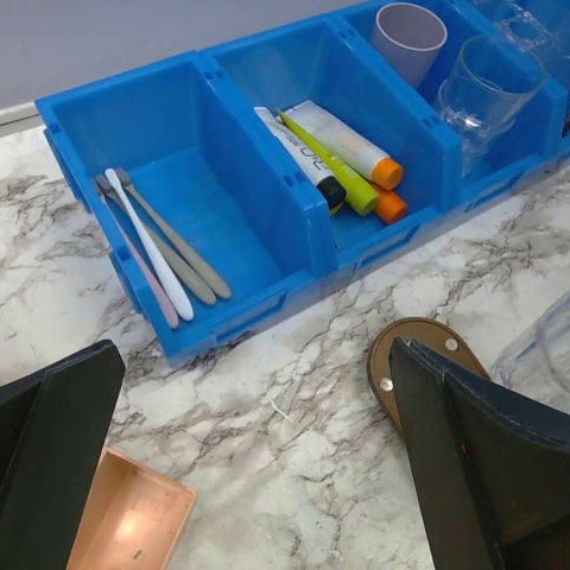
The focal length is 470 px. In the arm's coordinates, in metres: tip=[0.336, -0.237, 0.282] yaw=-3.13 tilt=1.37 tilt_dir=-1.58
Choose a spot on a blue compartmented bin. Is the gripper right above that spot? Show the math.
Blue compartmented bin: pixel (173, 119)
Where the gripper would land: (231, 467)
Error right in the image: about -0.071 m
Error up in the image: about 0.323 m
Image right, in the arm's axes = (cos(yaw), sin(yaw)) = (cos(-3.13), sin(-3.13)) = (-1.000, -0.012)
Image up, in the arm's axes = (-sin(yaw), cos(yaw)) = (0.012, -1.000)
Move = error right * image right + error up * image up = -0.071 * (-1.000, -0.012) + 0.323 * (0.012, -1.000) = (0.075, -0.322) m
Target = tip + move = (0.336, -0.237) + (0.075, -0.322) = (0.411, -0.559) m
Distance to move = sqrt(0.075^2 + (-0.322)^2) = 0.331 m
Lined up (within 0.02 m)? 0.331 >= 0.02, so no
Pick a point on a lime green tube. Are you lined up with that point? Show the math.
Lime green tube: pixel (361, 195)
Where the gripper would land: (231, 467)
Error right in the image: about 0.120 m
Error up in the image: about 0.253 m
Image right, in the arm's axes = (cos(yaw), sin(yaw)) = (cos(-3.13), sin(-3.13)) = (-1.000, -0.012)
Image up, in the arm's axes = (-sin(yaw), cos(yaw)) = (0.012, -1.000)
Move = error right * image right + error up * image up = 0.120 * (-1.000, -0.012) + 0.253 * (0.012, -1.000) = (-0.117, -0.254) m
Target = tip + move = (0.336, -0.237) + (-0.117, -0.254) = (0.219, -0.491) m
Distance to move = sqrt((-0.117)^2 + (-0.254)^2) = 0.280 m
Lined up (within 0.02 m)? 0.280 >= 0.02, so no
